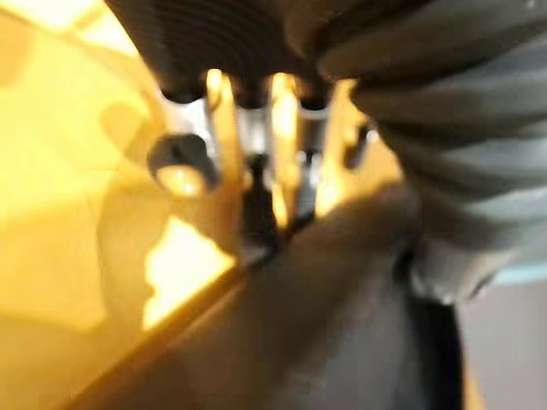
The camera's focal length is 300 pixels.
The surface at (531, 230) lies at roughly 62 mm from the camera.
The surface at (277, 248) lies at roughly 144 mm from the camera.
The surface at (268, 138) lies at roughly 126 mm from the camera.
